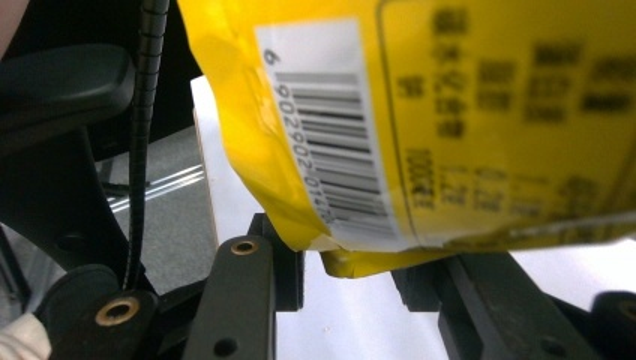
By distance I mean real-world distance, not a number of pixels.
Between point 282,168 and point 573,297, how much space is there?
0.172 m

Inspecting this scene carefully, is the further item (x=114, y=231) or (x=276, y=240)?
(x=114, y=231)

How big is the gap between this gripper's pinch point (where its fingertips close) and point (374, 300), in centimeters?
8.4

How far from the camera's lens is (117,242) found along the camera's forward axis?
0.999ft

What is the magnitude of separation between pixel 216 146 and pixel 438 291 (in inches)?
9.22

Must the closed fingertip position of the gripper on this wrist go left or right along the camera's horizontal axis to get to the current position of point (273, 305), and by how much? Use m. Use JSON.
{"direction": "left", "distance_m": 0.017}

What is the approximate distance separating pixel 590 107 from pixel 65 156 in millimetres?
296

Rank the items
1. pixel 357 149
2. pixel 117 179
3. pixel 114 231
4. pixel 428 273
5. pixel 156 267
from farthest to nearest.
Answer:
pixel 117 179 > pixel 156 267 > pixel 114 231 > pixel 428 273 > pixel 357 149

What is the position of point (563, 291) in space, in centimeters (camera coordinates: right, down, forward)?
(11.8, 5.4, 15.6)

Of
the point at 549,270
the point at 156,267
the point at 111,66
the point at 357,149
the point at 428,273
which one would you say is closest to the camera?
the point at 357,149

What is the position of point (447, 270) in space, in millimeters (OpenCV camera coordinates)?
(29, 20, 71)

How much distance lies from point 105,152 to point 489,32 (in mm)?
1414

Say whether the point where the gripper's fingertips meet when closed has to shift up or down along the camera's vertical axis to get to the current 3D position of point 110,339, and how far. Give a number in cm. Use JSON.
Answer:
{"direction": "down", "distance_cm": 1.9}

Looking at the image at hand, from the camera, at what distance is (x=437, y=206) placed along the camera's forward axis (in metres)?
0.046

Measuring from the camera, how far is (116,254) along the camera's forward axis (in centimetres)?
30.7

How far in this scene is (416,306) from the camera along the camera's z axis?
8.3 cm

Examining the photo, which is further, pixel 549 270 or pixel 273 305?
pixel 549 270

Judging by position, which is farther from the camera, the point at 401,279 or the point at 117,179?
the point at 117,179

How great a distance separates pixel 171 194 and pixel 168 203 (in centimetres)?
4.1

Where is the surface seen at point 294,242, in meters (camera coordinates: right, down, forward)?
(-0.005, 0.013, 0.067)

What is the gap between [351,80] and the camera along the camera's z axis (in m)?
0.039

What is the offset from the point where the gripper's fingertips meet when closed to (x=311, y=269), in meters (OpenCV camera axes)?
(-0.012, 0.045, 0.077)

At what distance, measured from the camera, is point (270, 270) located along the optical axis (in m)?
0.067

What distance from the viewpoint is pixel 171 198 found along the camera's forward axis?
118.5cm

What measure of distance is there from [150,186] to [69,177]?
1.090 m

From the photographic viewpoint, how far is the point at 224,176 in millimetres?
250

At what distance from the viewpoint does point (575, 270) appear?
16.1 centimetres
